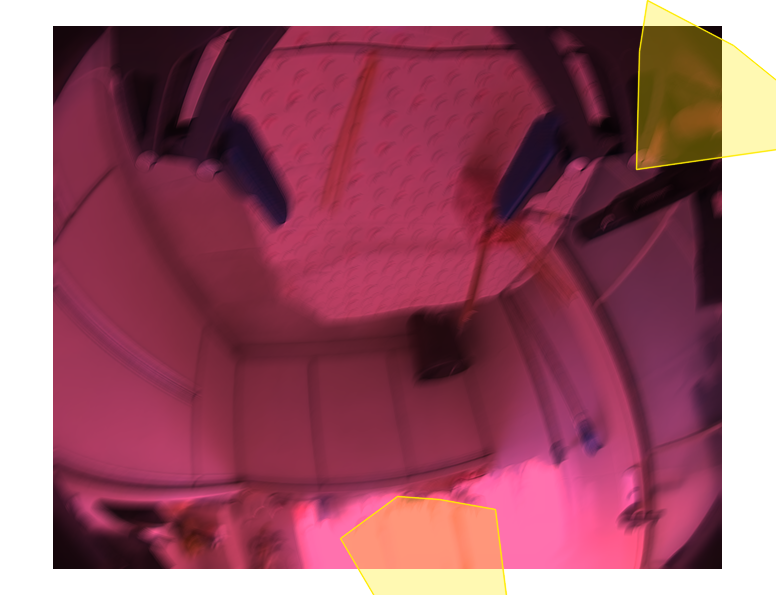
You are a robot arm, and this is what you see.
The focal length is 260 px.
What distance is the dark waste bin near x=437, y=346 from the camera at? 105.2 centimeters
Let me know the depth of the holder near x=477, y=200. 32.4 centimeters
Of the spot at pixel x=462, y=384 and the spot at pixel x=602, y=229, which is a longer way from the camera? The spot at pixel x=462, y=384
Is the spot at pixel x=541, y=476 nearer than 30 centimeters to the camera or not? No
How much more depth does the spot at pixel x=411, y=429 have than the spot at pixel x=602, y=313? 66.3 centimeters
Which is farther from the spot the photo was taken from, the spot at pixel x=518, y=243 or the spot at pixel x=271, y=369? The spot at pixel x=271, y=369
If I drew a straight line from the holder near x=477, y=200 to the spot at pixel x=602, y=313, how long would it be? 38.9 centimeters
